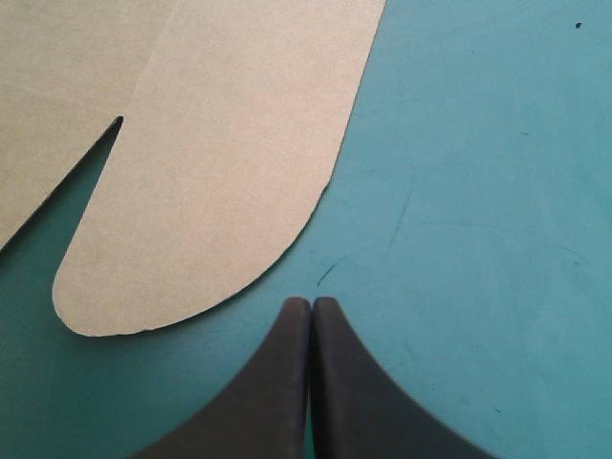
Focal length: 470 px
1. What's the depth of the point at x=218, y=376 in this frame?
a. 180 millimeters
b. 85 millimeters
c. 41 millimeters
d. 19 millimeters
a.
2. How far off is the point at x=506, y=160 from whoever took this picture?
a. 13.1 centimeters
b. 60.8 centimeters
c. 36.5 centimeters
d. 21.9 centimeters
d.
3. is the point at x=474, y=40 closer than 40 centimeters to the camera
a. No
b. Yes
b.
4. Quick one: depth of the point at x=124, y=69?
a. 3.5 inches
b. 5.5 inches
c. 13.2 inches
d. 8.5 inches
d.
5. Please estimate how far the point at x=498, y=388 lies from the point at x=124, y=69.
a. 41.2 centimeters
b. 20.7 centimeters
b.
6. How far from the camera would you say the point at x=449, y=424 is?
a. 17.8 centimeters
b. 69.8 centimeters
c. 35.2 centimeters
a.
